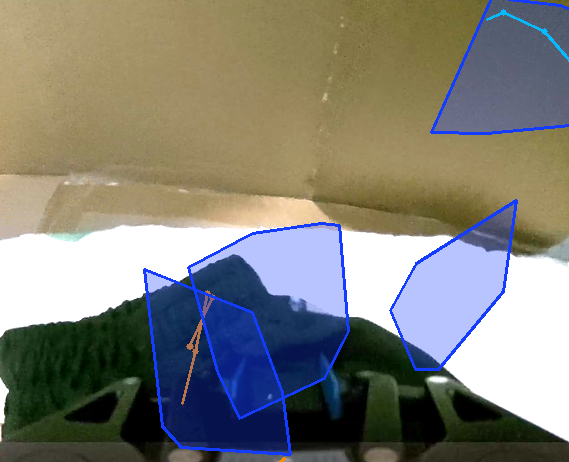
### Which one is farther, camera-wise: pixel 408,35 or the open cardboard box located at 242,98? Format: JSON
{"value": "open cardboard box located at 242,98"}

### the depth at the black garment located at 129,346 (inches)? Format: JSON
{"value_in": 4.7}

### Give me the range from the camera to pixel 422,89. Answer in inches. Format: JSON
{"value_in": 6.1}

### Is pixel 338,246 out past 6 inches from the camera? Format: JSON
{"value": true}

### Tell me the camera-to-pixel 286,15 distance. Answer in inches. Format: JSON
{"value_in": 5.4}

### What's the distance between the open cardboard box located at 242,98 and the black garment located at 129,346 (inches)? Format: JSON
{"value_in": 5.7}

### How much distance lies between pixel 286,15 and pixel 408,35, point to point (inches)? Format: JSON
{"value_in": 2.4}

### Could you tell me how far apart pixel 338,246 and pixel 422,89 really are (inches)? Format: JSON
{"value_in": 4.2}

